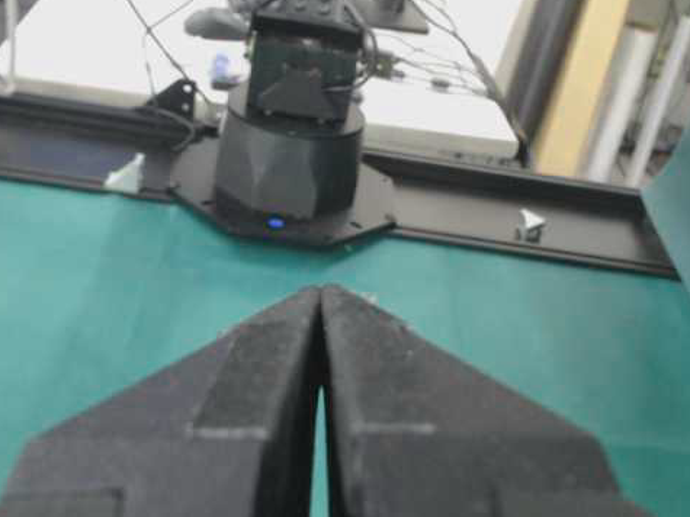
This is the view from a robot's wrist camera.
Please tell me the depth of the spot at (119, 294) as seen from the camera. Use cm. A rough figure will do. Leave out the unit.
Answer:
62
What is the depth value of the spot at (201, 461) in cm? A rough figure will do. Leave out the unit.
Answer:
8
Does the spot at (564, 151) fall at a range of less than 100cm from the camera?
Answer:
Nope.
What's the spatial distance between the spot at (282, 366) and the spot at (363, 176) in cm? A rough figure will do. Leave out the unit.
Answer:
67
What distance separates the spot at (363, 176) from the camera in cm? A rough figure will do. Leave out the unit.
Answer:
78
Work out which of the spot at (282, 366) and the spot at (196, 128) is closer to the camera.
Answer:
spot at (282, 366)
